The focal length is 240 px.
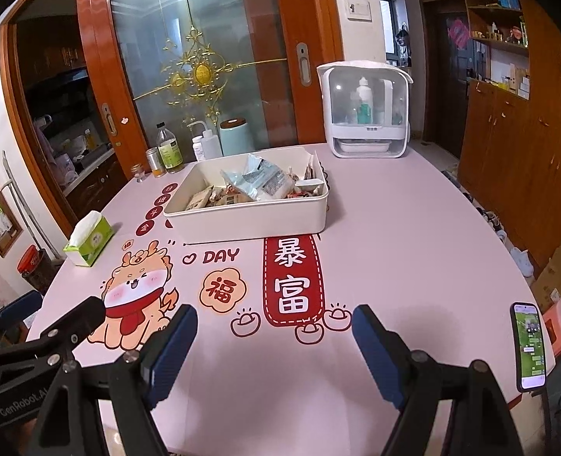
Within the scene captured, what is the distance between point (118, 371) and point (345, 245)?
40.1 centimetres

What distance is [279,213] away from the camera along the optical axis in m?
0.414

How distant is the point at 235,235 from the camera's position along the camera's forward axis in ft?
1.483

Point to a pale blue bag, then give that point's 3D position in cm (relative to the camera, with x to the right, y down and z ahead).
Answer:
[260,178], at (-3.8, -9.4, 44.8)

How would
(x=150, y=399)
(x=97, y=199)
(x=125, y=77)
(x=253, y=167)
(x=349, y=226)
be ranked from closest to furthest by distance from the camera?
(x=150, y=399) < (x=349, y=226) < (x=253, y=167) < (x=125, y=77) < (x=97, y=199)

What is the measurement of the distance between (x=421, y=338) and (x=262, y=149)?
2.588ft

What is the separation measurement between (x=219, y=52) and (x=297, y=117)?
0.378 metres

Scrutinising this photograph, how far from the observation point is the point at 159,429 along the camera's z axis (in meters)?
0.193

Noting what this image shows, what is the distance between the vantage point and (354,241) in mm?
426

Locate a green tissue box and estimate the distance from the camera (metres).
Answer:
(89, 239), 0.461 metres

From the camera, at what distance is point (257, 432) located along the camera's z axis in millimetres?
198

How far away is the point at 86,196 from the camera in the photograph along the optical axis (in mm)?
1259

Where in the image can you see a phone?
(530, 346)

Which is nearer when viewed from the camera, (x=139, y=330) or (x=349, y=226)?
(x=139, y=330)

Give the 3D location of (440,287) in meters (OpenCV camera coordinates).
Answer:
(0.264, 0.092, 0.317)

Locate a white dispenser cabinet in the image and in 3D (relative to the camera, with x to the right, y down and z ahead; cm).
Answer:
[366, 112], at (25.8, -35.0, 61.9)

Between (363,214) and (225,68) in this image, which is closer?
(363,214)

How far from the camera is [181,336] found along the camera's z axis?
9.2 cm

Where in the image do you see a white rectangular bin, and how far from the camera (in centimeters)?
[250, 218], 42.2 centimeters

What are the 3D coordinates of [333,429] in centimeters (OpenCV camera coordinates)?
(6.3, 22.7, 19.2)

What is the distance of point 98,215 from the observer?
1.661ft

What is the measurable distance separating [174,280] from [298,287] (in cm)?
23.0
